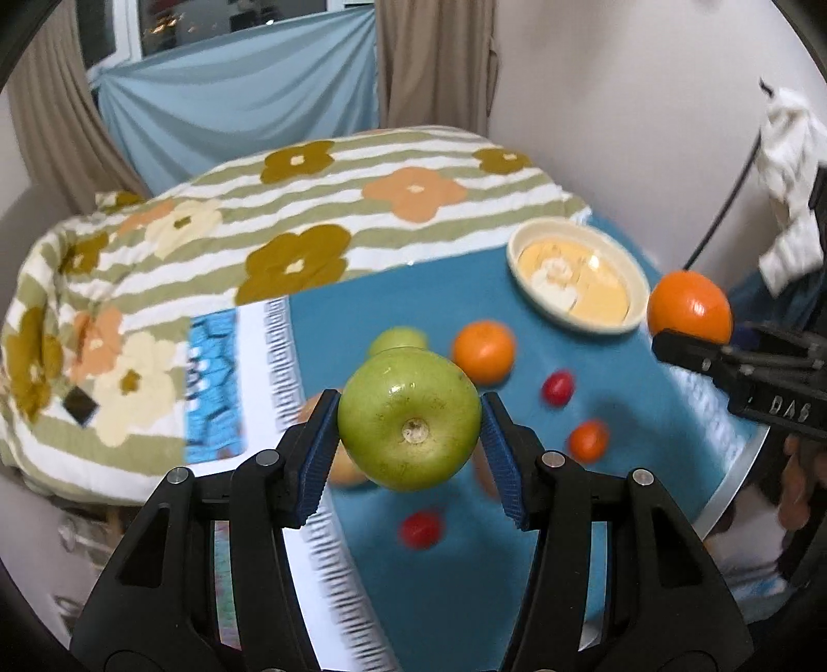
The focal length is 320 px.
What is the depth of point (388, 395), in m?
0.09
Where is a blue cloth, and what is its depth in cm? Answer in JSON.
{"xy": [185, 110], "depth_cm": 90.2}
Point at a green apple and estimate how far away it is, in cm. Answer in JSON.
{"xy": [409, 407], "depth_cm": 9.2}
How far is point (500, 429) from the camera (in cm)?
9.0
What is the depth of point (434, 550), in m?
0.19
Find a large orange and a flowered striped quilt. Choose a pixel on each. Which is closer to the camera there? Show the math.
Large orange: pixel (484, 346), depth: about 26.4 cm
Flowered striped quilt: pixel (265, 239), depth: about 71.9 cm
Comparison: 26.4 < 71.9
Answer: large orange
